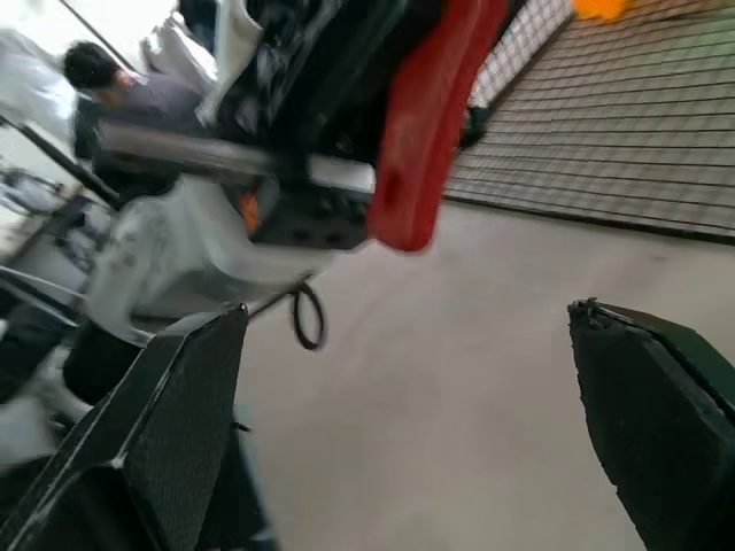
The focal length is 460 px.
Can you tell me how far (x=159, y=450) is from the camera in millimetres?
63

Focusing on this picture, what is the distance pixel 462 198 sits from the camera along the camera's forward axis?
0.318 m

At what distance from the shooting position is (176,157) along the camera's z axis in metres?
0.099

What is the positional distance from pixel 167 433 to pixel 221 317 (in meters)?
0.030

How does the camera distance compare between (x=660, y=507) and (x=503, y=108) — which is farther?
(x=503, y=108)

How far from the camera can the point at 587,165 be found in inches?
10.38

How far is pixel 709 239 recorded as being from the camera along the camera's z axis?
19.5cm

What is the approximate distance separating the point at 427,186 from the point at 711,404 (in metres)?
0.057

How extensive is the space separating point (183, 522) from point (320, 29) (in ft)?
0.316

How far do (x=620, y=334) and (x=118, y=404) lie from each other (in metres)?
0.084

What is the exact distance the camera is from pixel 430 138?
8.7cm

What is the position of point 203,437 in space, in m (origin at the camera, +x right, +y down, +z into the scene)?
(-0.027, 0.028, 0.077)

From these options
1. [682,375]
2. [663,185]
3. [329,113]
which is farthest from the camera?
[663,185]

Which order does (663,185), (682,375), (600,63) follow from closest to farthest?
(682,375) → (663,185) → (600,63)

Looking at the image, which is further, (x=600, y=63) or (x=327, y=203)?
(x=600, y=63)

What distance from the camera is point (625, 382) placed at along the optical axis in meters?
0.079

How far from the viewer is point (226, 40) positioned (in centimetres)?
12.6

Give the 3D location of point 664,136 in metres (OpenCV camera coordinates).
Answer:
(0.163, -0.075, 0.242)

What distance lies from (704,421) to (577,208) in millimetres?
210

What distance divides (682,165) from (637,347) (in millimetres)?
197

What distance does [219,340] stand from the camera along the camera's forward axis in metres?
0.088

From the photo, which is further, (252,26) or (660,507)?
(252,26)

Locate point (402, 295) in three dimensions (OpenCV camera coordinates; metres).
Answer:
(0.026, 0.013, 0.293)
